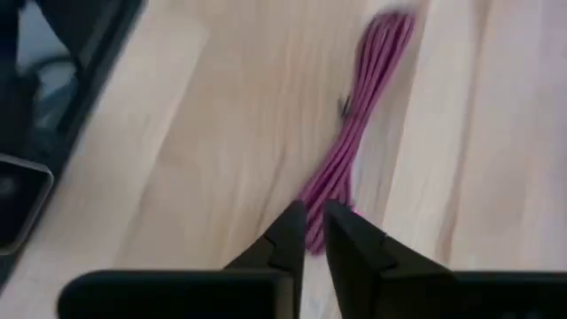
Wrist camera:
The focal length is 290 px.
range to the spot at (504, 202): 17.6 cm.
range to the spot at (359, 180): 16.6 cm.
range to the spot at (312, 163): 16.4 cm.
range to the spot at (421, 181): 17.1 cm.
range to the spot at (545, 106): 19.3 cm.
range to the spot at (532, 150): 18.6 cm.
distance between the spot at (359, 180) and the spot at (110, 102): 14.6 cm.
the spot at (504, 202) → the spot at (545, 106) length: 7.7 cm.
